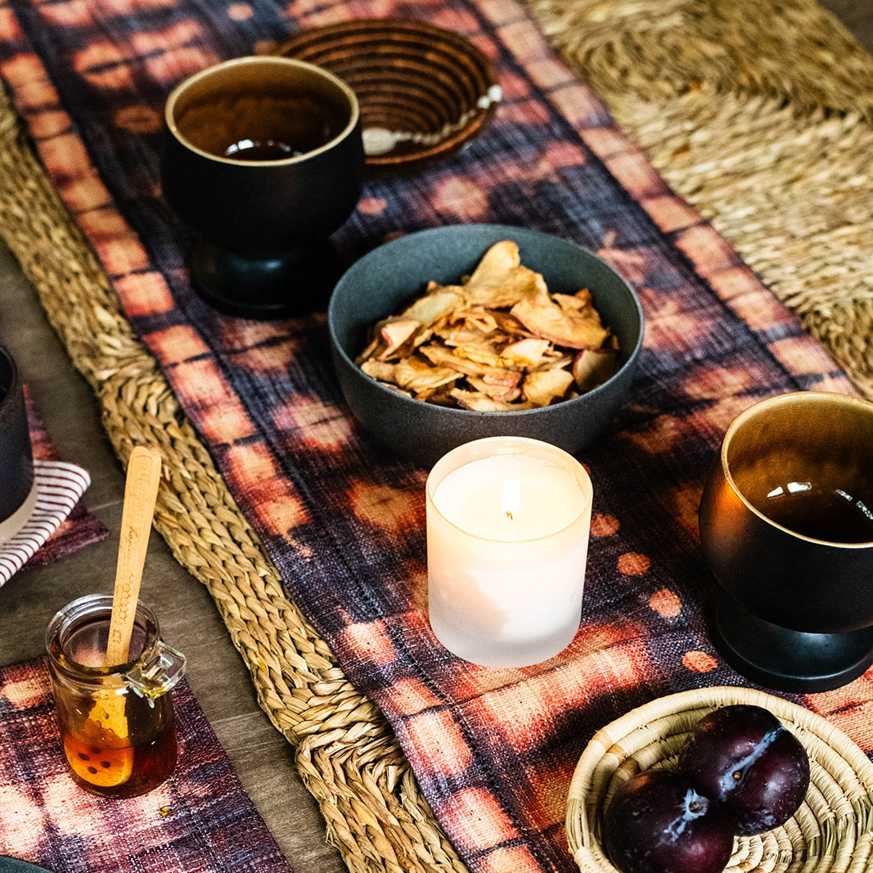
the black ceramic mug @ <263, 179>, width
4.3 in
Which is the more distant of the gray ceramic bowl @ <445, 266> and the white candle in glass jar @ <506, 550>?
the gray ceramic bowl
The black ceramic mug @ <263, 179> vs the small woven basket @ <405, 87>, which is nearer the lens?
the black ceramic mug
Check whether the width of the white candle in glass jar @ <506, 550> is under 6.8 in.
yes
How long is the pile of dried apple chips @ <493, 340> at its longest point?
5.1 in
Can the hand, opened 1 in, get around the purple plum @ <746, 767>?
no
